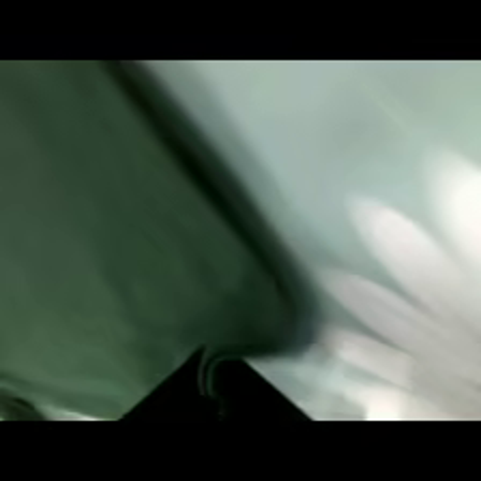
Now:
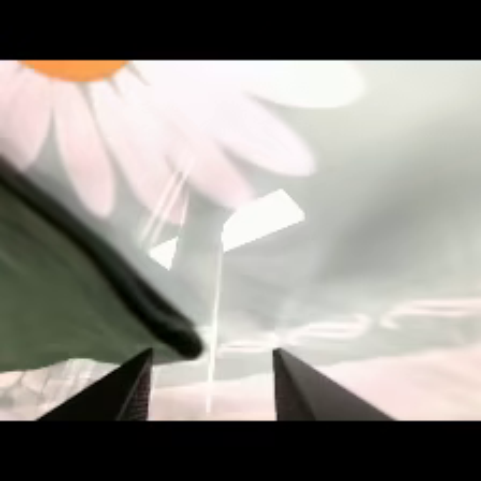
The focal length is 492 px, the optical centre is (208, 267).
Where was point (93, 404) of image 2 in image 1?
on the gripper
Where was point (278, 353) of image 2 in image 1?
on the gripper
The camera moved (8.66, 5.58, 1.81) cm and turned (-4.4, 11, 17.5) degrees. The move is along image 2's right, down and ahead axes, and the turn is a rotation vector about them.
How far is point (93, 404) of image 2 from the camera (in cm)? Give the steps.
In image 1: it moves with the camera, so can't triangulate
Estimated depth ≈ 14.0 cm
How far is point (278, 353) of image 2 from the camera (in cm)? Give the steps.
In image 1: it moves with the camera, so can't triangulate
Estimated depth ≈ 18.9 cm
